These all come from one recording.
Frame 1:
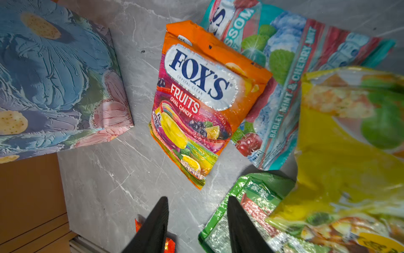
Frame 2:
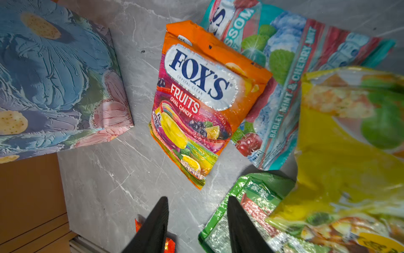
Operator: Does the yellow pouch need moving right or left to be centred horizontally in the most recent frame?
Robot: left
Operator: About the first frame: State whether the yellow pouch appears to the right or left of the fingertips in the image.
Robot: right
